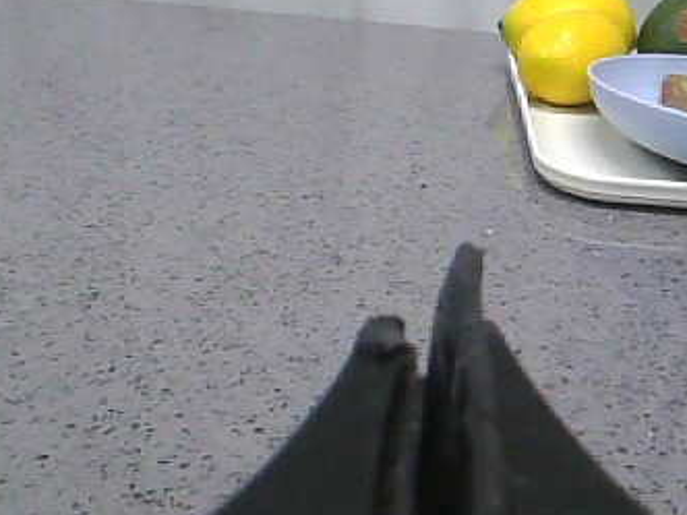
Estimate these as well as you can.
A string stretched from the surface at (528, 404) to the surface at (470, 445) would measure 1 centimeter.
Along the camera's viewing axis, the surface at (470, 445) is 9 centimeters out.
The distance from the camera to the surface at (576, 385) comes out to 31 centimeters.
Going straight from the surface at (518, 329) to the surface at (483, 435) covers 25 centimeters.
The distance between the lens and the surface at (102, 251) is 38 centimeters.
